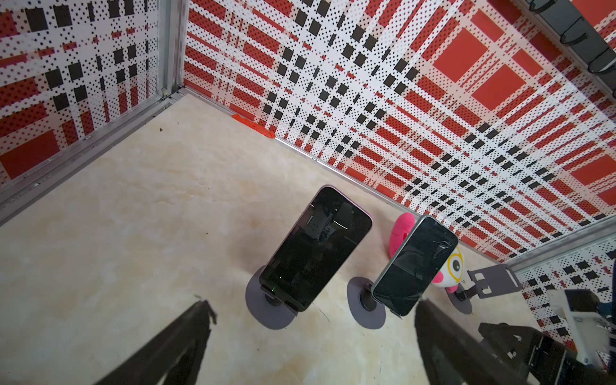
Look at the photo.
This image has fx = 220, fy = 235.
Input: Would a right-to-left scan of this photo reach the phone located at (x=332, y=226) before the plush toy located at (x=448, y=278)?
A: no B: yes
Output: A
Input: If the camera moved only as far as the phone is away, would it still fall short of the plush toy?
A: yes B: no
Output: A
Input: Counting the plush toy and the phone, how many lie further left in the image than the phone: none or one?
A: none B: one
Output: A
Input: Pulled directly away from the camera, would the plush toy lead the way ahead of the phone?
A: yes B: no
Output: A
